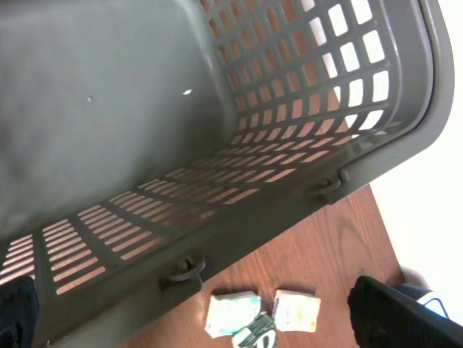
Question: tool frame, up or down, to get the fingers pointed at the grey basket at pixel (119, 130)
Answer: down

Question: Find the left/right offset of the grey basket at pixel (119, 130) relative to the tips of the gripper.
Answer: 86 millimetres to the left

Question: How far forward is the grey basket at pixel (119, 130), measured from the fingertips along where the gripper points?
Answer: 310 millimetres

